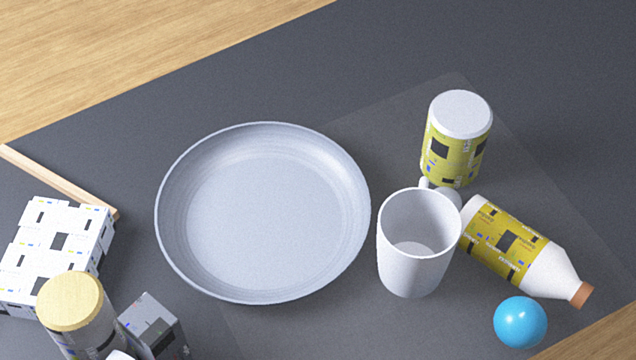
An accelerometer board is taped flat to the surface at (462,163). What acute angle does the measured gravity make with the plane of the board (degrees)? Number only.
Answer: 0
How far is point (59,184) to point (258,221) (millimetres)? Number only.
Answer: 251
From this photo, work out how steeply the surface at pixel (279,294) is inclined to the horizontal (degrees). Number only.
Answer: 27
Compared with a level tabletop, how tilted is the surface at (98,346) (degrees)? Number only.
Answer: 90
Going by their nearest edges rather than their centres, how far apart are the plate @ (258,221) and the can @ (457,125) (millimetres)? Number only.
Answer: 80
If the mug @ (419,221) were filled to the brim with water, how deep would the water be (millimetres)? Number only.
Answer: 103
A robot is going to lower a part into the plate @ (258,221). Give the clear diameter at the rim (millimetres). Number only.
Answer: 250
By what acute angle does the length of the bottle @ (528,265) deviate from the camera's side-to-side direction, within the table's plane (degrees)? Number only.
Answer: 40
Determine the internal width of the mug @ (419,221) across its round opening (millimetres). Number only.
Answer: 84
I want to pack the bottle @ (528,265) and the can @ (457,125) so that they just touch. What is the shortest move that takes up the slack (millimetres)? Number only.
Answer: 39
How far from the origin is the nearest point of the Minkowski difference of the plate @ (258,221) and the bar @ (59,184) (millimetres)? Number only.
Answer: 52
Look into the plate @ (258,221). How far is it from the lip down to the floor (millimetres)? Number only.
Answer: 31
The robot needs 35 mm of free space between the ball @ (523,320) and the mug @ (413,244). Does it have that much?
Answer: yes
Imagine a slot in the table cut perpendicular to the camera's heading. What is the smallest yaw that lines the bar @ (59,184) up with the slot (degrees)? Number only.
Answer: 32
